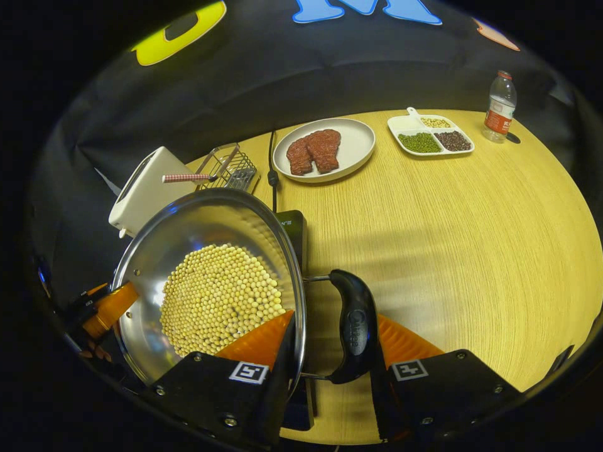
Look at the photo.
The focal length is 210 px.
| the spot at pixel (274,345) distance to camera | 3.5 in |
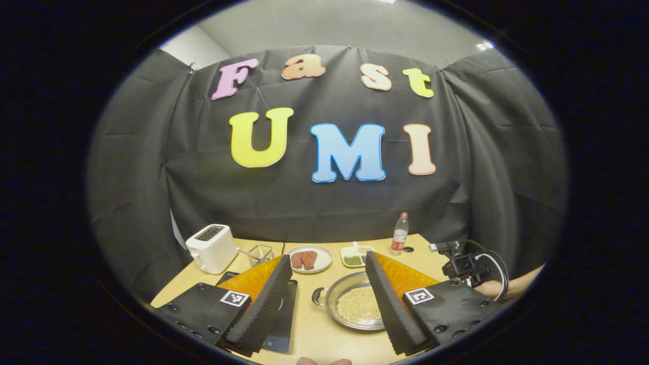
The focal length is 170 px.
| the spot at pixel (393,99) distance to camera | 29.3 in |
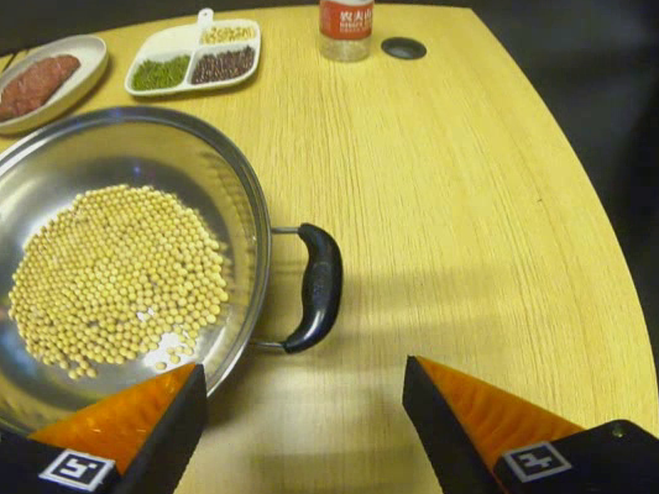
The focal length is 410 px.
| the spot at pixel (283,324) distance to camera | 10.1 in |
